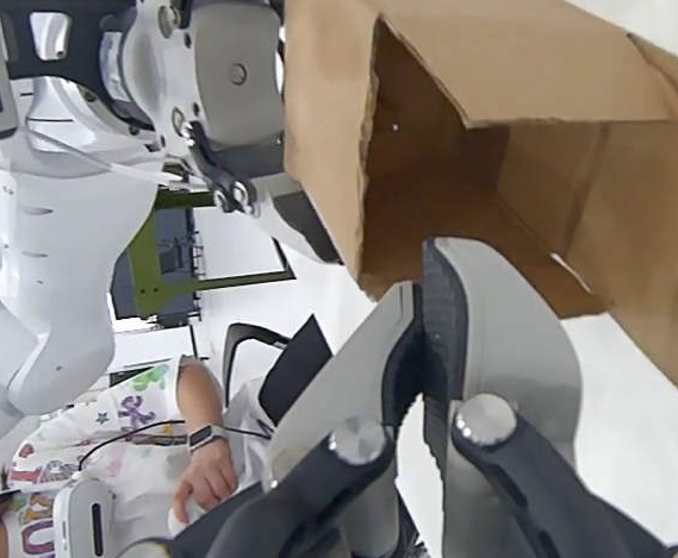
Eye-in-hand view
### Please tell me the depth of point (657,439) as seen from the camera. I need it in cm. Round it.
Point (657,439) sits about 17 cm away.

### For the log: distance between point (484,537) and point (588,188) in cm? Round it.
Just about 13 cm.

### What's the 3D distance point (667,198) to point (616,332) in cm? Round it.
They're about 6 cm apart.

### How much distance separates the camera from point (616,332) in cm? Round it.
About 18 cm.

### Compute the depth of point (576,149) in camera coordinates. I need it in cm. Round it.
17 cm.

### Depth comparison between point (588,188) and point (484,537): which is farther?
My answer is point (588,188).

